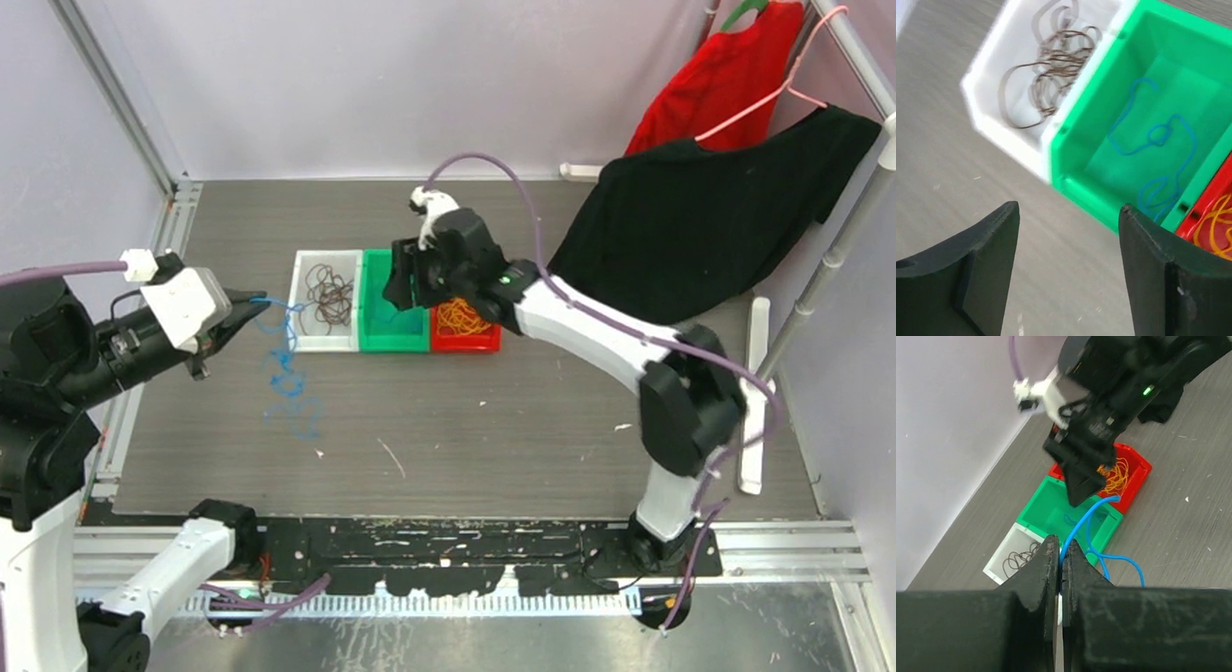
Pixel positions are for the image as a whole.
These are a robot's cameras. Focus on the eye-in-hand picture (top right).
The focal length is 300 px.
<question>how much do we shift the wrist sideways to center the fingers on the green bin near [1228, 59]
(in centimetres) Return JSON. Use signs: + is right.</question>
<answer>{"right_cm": 12.3}</answer>
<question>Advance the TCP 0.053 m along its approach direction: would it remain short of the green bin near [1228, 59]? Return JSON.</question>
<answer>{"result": true}</answer>
